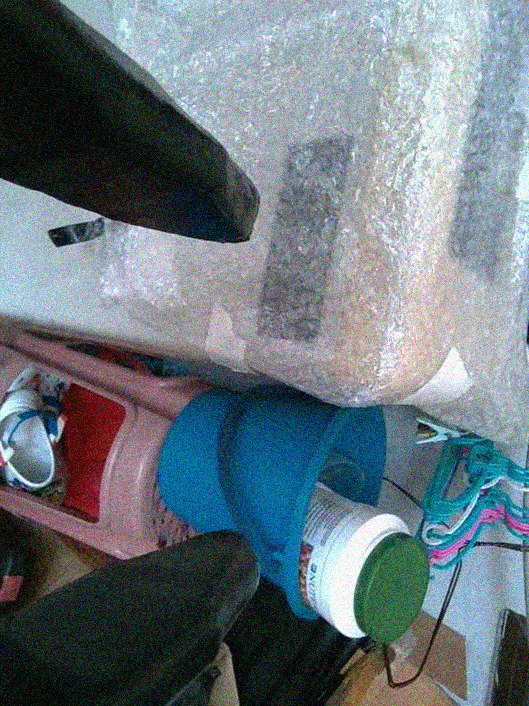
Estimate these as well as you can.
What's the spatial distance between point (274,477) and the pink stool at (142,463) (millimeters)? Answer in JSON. {"value_mm": 238}
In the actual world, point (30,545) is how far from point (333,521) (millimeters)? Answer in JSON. {"value_mm": 581}
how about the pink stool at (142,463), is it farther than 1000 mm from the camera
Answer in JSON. {"value": false}
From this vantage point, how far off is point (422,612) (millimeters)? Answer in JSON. {"value_mm": 684}
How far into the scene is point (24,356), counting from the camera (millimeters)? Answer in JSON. {"value_mm": 803}
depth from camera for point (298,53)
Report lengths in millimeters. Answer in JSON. {"value_mm": 278}
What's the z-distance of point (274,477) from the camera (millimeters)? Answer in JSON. {"value_mm": 477}
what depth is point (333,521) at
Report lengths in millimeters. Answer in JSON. {"value_mm": 481}
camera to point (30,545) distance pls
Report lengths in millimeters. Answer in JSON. {"value_mm": 769}
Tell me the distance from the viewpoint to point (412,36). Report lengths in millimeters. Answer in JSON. {"value_mm": 248}
